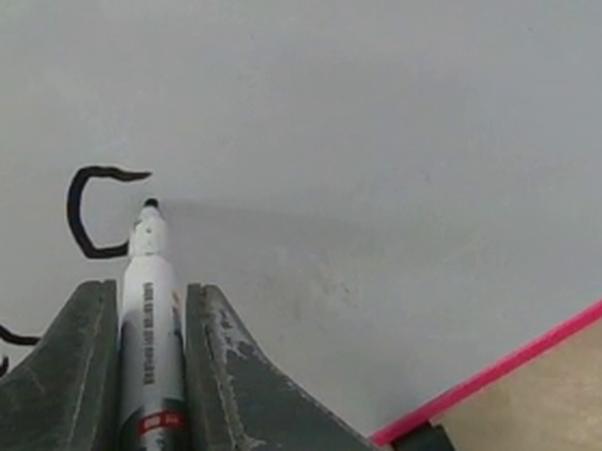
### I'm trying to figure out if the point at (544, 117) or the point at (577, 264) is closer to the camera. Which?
The point at (544, 117), it seems.

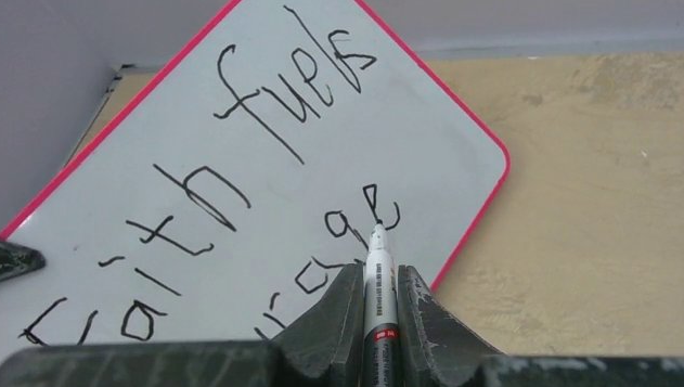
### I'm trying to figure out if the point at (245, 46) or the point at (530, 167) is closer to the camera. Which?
The point at (245, 46), it seems.

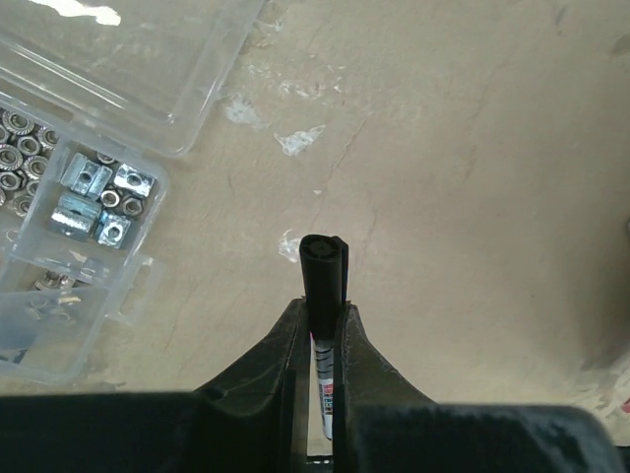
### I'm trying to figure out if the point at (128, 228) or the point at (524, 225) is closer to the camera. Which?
The point at (128, 228), it seems.

